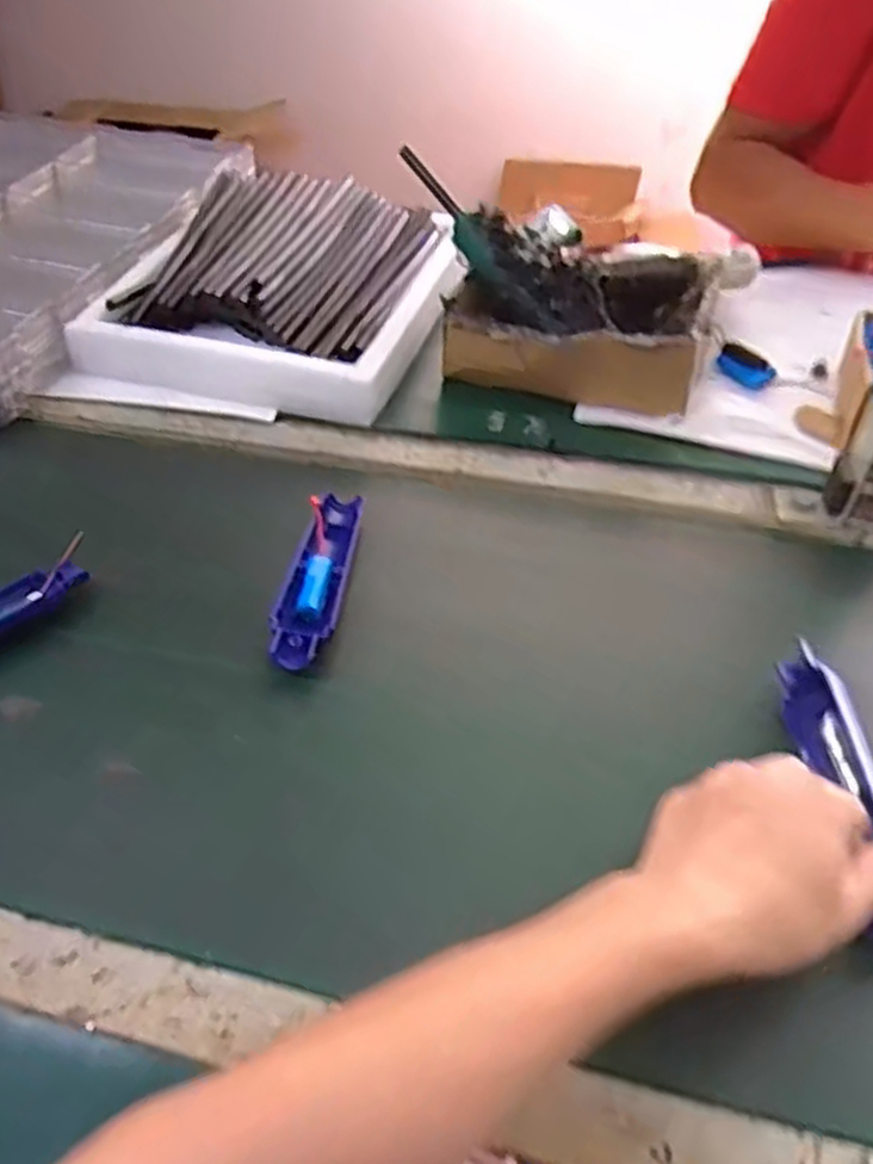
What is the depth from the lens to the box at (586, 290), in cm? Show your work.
Opposite edges: (446, 302), (706, 354)
True size parallel to the image plane ≈ 23.4 cm
Size in pixels = √((706 − 446)² + (354 − 302)²) = 265 px
Focal length ≈ 890 px
Distance from the camera = focal length × true size / size in pixels = 890 × 23.4 / 265 = 78.6 cm
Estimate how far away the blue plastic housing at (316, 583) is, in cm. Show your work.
Opposite edges: (356, 496), (294, 674)
True size parallel to the image plane ≈ 12.5 cm
Size in pixels = √((356 − 294)² + (674 − 496)²) = 188 px
Distance from the camera = focal length × true size / size in pixels = 890 × 12.5 / 188 = 59.2 cm
